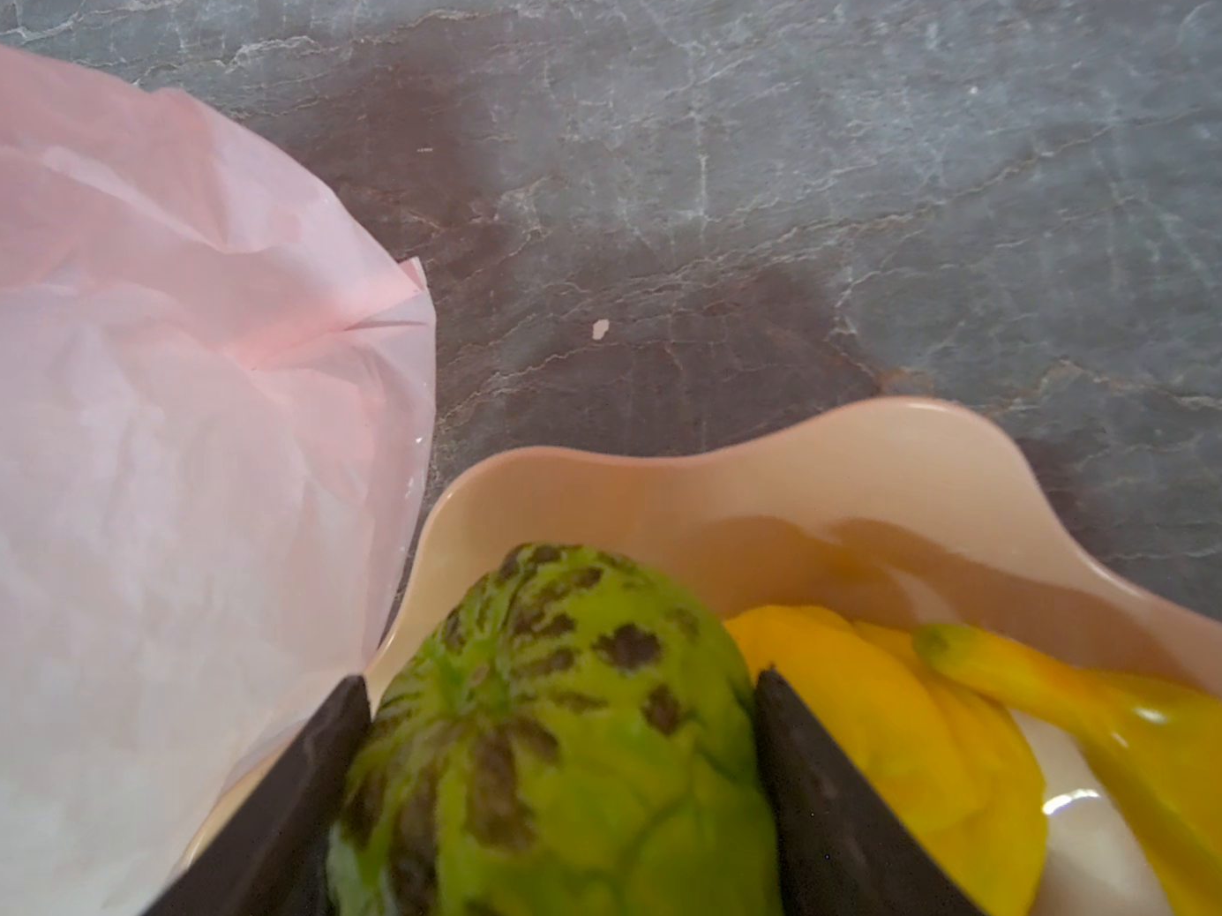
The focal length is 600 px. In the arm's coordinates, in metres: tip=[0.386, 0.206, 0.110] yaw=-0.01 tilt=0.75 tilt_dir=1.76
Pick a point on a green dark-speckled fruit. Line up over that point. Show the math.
Green dark-speckled fruit: pixel (557, 742)
Where the gripper would land: (543, 716)
Error right in the image ≈ 0.007 m
Error up in the image ≈ 0.003 m
Image right, in the arm's axes = (cos(yaw), sin(yaw)) = (cos(-0.01), sin(-0.01)) = (1.000, -0.010)
Image up, in the arm's axes = (-sin(yaw), cos(yaw)) = (0.010, 1.000)
Move = error right × image right + error up × image up = 0.007 × (1.000, -0.010) + 0.003 × (0.010, 1.000) = (0.007, 0.003) m
Goal = tip + move = (0.386, 0.206) + (0.007, 0.003) = (0.393, 0.209) m
Length of the move = √(0.007² + 0.003²) = 0.008 m
Lined up to begin with (within 0.02 m)? 0.008 < 0.02, so yes
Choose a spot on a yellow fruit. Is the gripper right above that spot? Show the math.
Yellow fruit: pixel (879, 714)
Where the gripper would land: (543, 716)
Error right in the image ≈ 0.056 m
Error up in the image ≈ -0.003 m
Image right, in the arm's axes = (cos(yaw), sin(yaw)) = (cos(-0.01), sin(-0.01)) = (1.000, -0.010)
Image up, in the arm's axes = (-sin(yaw), cos(yaw)) = (0.010, 1.000)
Move = error right × image right + error up × image up = 0.056 × (1.000, -0.010) + (-0.003) × (0.010, 1.000) = (0.056, -0.004) m
Goal = tip + move = (0.386, 0.206) + (0.056, -0.004) = (0.442, 0.202) m
Length of the move = √(0.056² + (-0.004)²) = 0.056 m
Lined up (within 0.02 m)? 0.056 ≥ 0.02, so no
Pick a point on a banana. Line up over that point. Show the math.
Banana: pixel (1180, 760)
Where the gripper would land: (543, 716)
Error right in the image ≈ 0.107 m
Error up in the image ≈ -0.011 m
Image right, in the arm's axes = (cos(yaw), sin(yaw)) = (cos(-0.01), sin(-0.01)) = (1.000, -0.010)
Image up, in the arm's axes = (-sin(yaw), cos(yaw)) = (0.010, 1.000)
Move = error right × image right + error up × image up = 0.107 × (1.000, -0.010) + (-0.011) × (0.010, 1.000) = (0.107, -0.012) m
Goal = tip + move = (0.386, 0.206) + (0.107, -0.012) = (0.493, 0.194) m
Length of the move = √(0.107² + (-0.012)²) = 0.108 m
Lined up to begin with (within 0.02 m)? 0.108 ≥ 0.02, so no
